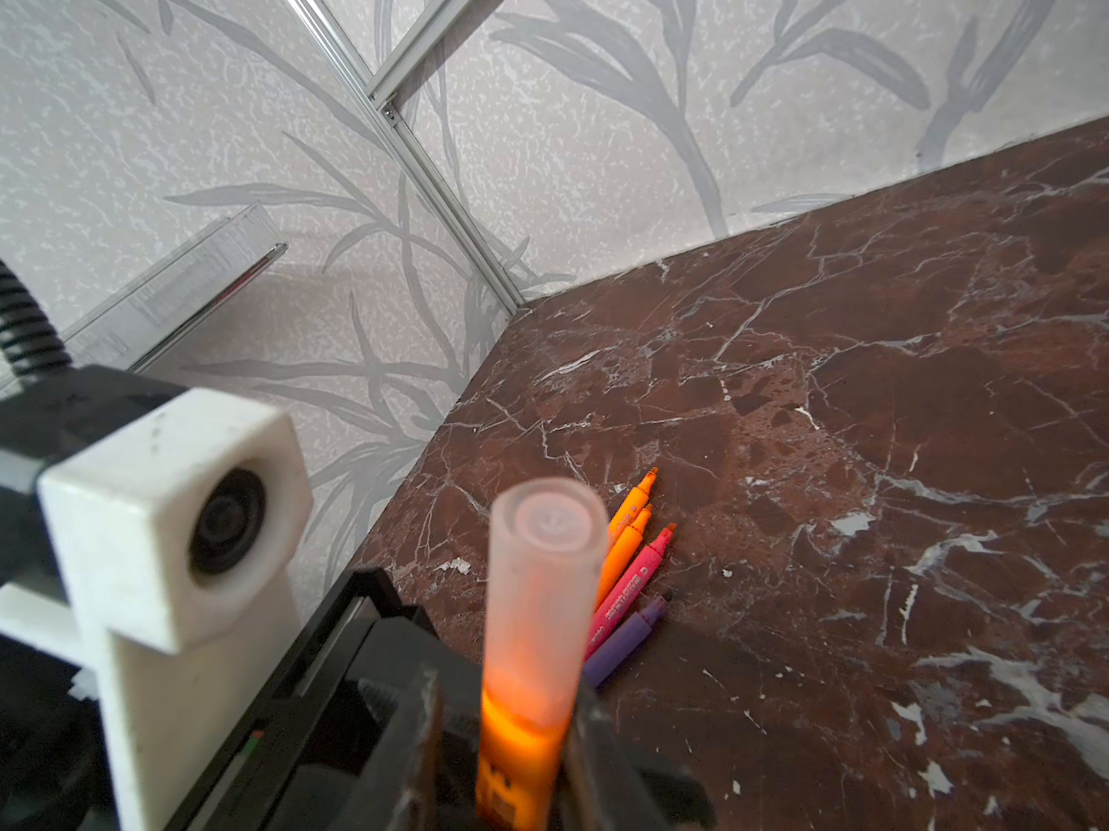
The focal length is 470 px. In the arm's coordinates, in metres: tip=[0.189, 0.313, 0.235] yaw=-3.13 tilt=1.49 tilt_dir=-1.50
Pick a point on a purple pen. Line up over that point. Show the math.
Purple pen: at (622, 642)
Going straight down, the gripper lands at: (486, 686)
Gap right in the image ≈ -0.047 m, ignoring height (the point only appears right of the landing spot because of the viewpoint)
Gap up in the image ≈ 0.136 m
Image right, in the arm's axes = (cos(yaw), sin(yaw)) = (cos(-3.13), sin(-3.13)) = (-1.000, -0.012)
Image up, in the arm's axes = (-sin(yaw), cos(yaw)) = (0.012, -1.000)
Move = gap right × image right + gap up × image up = -0.047 × (-1.000, -0.012) + 0.136 × (0.012, -1.000) = (0.049, -0.135) m
Goal = tip + move = (0.189, 0.313) + (0.049, -0.135) = (0.238, 0.178) m
Length of the move = √(0.049² + (-0.135)²) = 0.144 m
Lined up before moving (within 0.02 m)? 0.144 ≥ 0.02, so no
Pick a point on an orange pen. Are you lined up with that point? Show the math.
Orange pen: at (631, 534)
Going straight down, the gripper lands at: (486, 686)
Gap right in the image ≈ -0.019 m, ignoring height (the point only appears right of the landing spot because of the viewpoint)
Gap up in the image ≈ 0.208 m
Image right, in the arm's axes = (cos(yaw), sin(yaw)) = (cos(-3.13), sin(-3.13)) = (-1.000, -0.012)
Image up, in the arm's axes = (-sin(yaw), cos(yaw)) = (0.012, -1.000)
Move = gap right × image right + gap up × image up = -0.019 × (-1.000, -0.012) + 0.208 × (0.012, -1.000) = (0.021, -0.208) m
Goal = tip + move = (0.189, 0.313) + (0.021, -0.208) = (0.210, 0.105) m
Length of the move = √(0.021² + (-0.208)²) = 0.209 m
Lined up (within 0.02 m)? 0.209 ≥ 0.02, so no
